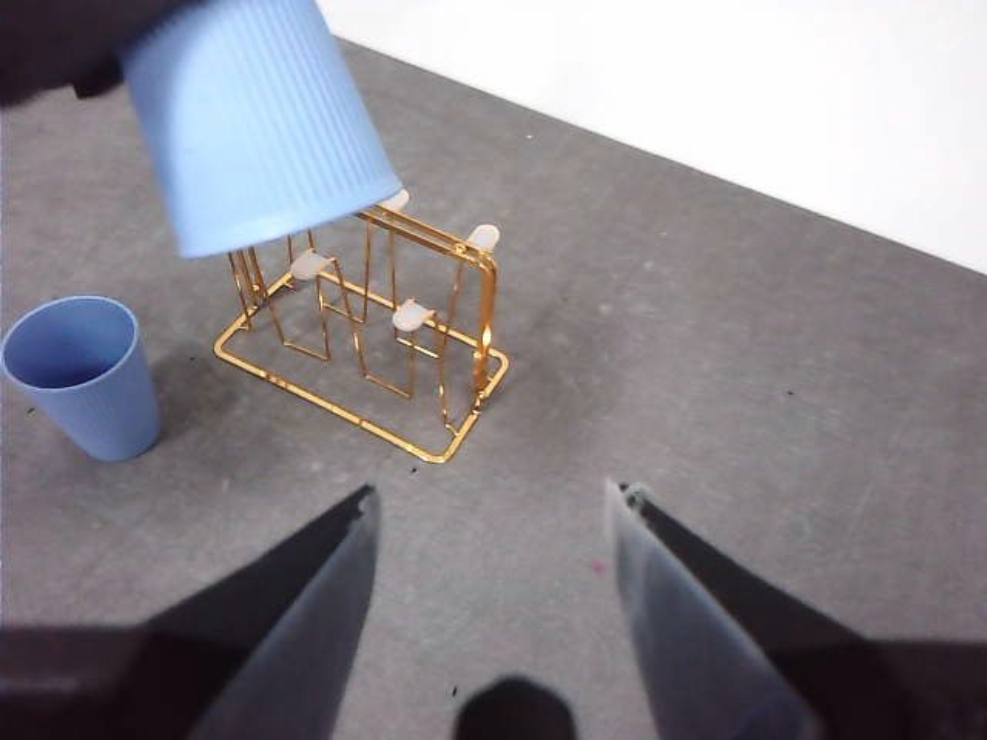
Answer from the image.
Query: On which side, left or right, of the fingers is the pale blue ribbed cup seen at 262,139?
Result: Easy: left.
Query: Per the end effector's camera, does it need to go up or down to point at the pale blue ribbed cup seen at 262,139?
Result: Head up to aim at the pale blue ribbed cup seen at 262,139.
Query: Is the pale blue ribbed cup seen at 262,139 beyond where the jaws end up after a 20 centimeters advance along their pointing direction? Reply YES or NO.
Result: NO.
